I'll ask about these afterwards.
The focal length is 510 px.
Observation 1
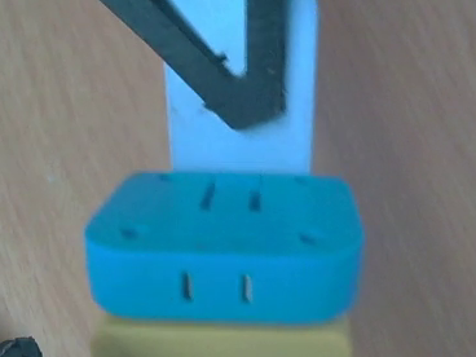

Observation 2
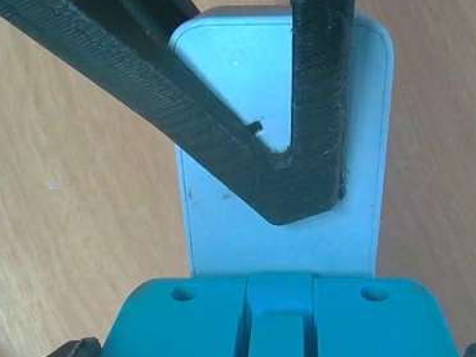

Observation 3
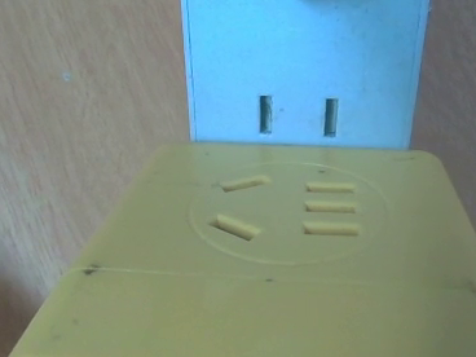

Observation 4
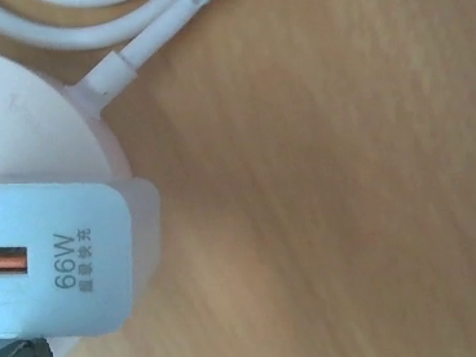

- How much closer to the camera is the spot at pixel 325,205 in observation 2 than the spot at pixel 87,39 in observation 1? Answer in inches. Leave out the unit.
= 8.6
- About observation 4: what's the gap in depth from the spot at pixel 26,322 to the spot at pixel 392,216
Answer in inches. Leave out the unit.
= 3.4
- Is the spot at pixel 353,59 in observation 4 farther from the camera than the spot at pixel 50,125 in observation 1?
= Nope.
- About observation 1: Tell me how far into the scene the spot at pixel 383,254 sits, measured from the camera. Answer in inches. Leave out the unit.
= 12.6
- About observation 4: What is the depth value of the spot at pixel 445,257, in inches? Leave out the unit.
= 7.0
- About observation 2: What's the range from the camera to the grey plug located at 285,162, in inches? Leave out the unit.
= 3.9
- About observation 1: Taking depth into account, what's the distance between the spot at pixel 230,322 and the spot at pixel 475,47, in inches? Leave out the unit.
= 13.8
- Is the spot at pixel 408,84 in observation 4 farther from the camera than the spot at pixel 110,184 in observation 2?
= Nope.
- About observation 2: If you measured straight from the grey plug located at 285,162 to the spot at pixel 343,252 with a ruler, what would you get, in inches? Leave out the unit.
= 1.0
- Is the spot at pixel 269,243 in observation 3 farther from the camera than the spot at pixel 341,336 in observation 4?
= Nope.
